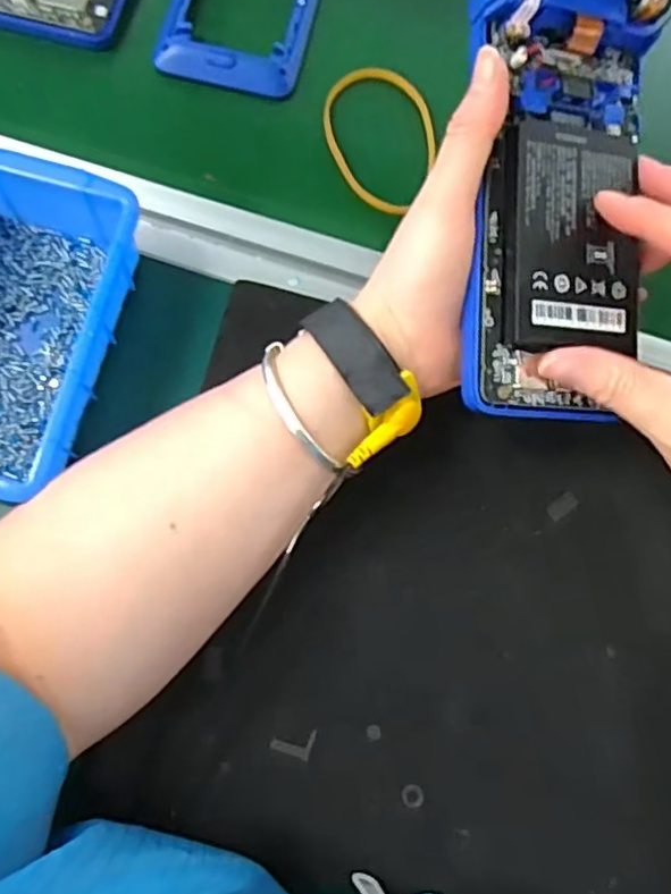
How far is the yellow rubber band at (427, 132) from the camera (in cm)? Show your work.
Edges: (384, 68), (385, 215)
Real size ≈ 8.1 cm
Apparent size = √((385 − 384)² + (215 − 68)²) = 147 px
Focal length ≈ 660 px
Depth = focal length × real size / apparent size = 660 × 8.1 / 147 = 36.4 cm
